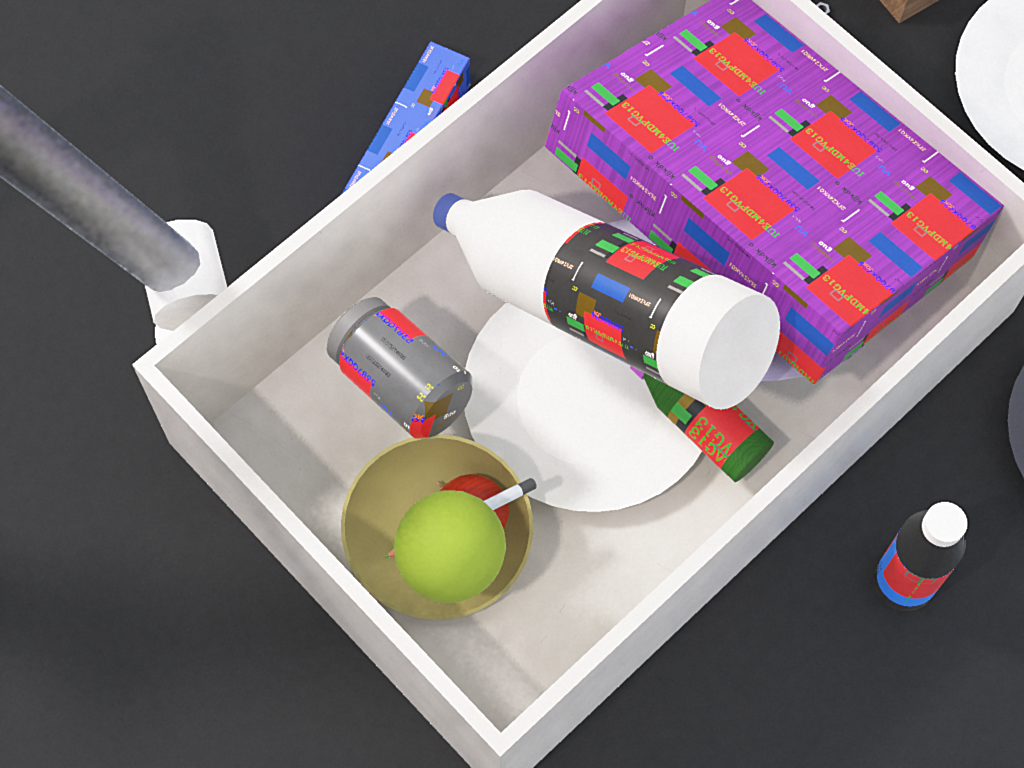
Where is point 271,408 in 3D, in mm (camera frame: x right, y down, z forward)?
(-200, 20, 1582)

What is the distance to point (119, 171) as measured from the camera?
1.667m

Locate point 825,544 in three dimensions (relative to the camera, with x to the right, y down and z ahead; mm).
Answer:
(254, 130, 1543)

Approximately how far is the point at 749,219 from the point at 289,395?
417mm

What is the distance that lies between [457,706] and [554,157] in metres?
0.554

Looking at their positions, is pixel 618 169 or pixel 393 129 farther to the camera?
pixel 393 129

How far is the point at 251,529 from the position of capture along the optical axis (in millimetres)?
1537

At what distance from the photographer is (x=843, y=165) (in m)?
1.487

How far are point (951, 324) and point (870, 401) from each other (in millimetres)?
90

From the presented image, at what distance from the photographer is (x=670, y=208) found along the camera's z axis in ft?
4.770

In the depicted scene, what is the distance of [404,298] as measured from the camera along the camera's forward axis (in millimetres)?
1620

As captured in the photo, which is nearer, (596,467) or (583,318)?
(583,318)

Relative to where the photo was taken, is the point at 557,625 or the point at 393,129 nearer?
the point at 557,625

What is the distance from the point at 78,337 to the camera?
1608mm

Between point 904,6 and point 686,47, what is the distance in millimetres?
280

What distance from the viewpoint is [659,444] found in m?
1.562

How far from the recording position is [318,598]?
1501 mm
